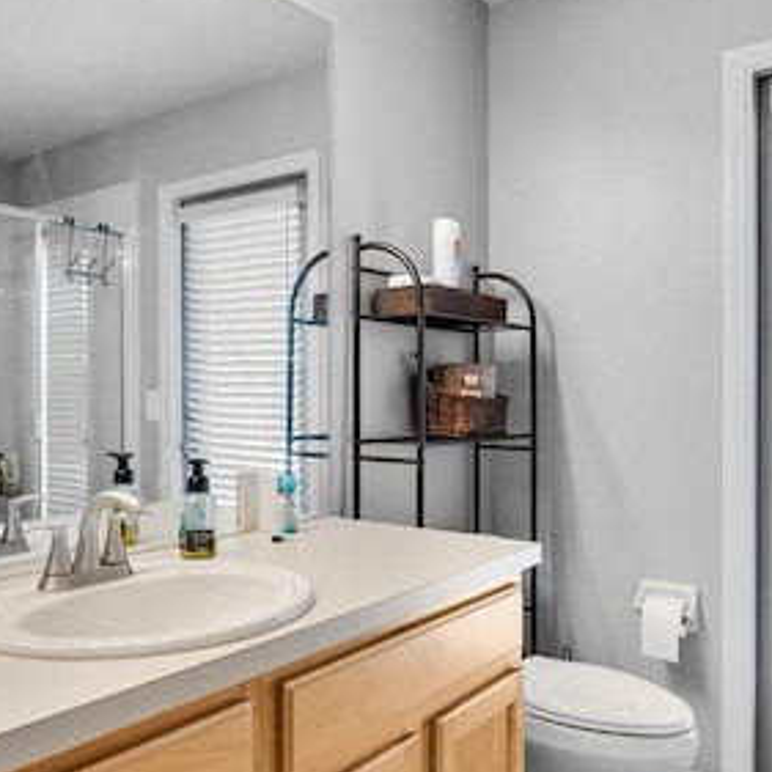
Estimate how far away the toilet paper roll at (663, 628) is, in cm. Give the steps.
Opposite edges: (663, 594), (663, 662)
True span: about 18.5 cm
Apparent span = 662 - 594 = 68 px
Focal length: about 840 px
Depth = focal length * true span / apparent span = 840 * 18.5 / 68 = 228.5 cm
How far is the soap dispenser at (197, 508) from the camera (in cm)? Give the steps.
Opposite edges: (198, 457), (197, 559)
True span: about 19.9 cm
Apparent span = sqrt((198 - 197)^2 + (559 - 457)^2) = 102 px
Depth = focal length * true span / apparent span = 840 * 19.9 / 102 = 163.9 cm
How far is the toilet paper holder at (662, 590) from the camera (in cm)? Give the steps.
Opposite edges: (632, 606), (699, 606)
True span: about 18.3 cm
Apparent span = 699 - 632 = 67 px
Depth = focal length * true span / apparent span = 840 * 18.3 / 67 = 229.4 cm
